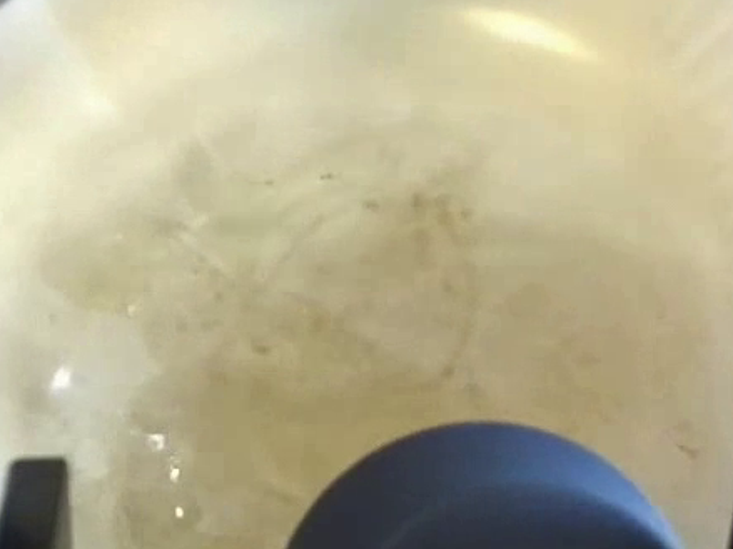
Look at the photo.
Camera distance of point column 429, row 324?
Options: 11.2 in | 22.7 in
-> 11.2 in
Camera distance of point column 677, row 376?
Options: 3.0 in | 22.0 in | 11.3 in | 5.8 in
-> 11.3 in
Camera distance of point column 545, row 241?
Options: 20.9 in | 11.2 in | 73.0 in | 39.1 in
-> 11.2 in
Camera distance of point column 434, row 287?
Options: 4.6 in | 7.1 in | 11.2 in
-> 11.2 in
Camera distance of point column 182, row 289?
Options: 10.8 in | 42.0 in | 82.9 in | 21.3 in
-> 10.8 in
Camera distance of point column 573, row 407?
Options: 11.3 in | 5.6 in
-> 11.3 in
